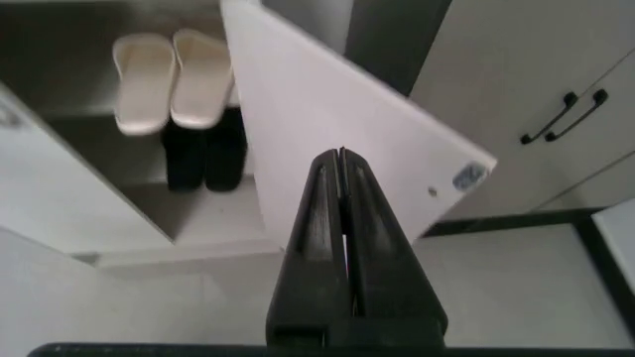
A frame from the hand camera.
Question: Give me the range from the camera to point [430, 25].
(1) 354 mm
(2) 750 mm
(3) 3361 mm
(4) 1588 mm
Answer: 1

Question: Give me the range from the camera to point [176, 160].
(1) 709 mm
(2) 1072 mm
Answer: 1

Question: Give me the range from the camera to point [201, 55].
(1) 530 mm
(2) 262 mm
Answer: 1

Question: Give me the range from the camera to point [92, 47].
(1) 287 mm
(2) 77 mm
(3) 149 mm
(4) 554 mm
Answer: 4

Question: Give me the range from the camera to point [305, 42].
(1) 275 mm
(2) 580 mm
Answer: 1

